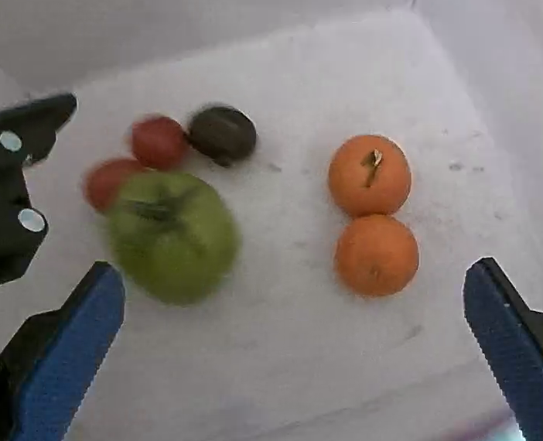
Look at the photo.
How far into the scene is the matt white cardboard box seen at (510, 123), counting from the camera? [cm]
27.6
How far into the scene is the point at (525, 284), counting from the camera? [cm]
27.3
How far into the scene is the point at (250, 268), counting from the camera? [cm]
28.5
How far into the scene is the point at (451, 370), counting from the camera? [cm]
26.1
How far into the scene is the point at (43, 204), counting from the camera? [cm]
29.6
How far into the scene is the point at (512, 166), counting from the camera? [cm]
28.8
